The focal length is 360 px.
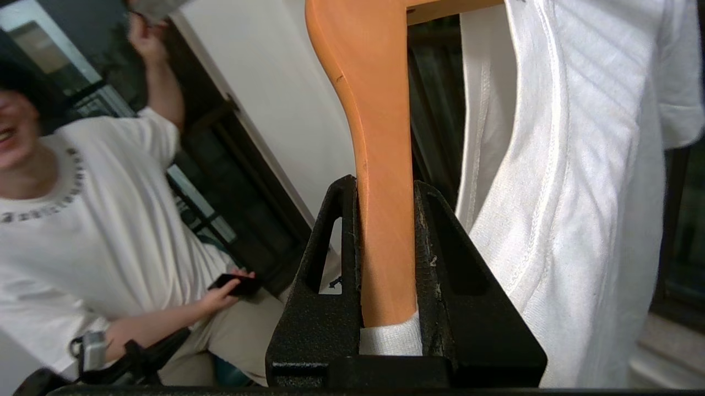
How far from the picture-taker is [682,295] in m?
0.897

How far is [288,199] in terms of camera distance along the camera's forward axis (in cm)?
157.4

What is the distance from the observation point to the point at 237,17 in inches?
45.71

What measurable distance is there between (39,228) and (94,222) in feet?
0.311

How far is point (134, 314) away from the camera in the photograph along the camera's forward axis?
86.9 centimetres

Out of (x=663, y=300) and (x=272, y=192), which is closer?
(x=663, y=300)

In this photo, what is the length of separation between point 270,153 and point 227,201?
273 mm

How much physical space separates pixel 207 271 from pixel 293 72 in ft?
2.497

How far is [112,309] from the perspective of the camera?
33.12 inches

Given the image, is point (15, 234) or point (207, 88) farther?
point (207, 88)

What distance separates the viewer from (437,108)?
110.7cm

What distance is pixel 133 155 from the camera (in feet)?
3.059

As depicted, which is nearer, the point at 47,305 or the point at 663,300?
the point at 47,305

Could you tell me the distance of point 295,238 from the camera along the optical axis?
5.449ft

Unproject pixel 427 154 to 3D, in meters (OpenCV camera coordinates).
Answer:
(0.258, -0.162, 1.299)

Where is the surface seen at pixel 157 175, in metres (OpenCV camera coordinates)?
(-0.552, -0.066, 0.986)

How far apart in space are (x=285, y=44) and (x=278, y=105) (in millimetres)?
216
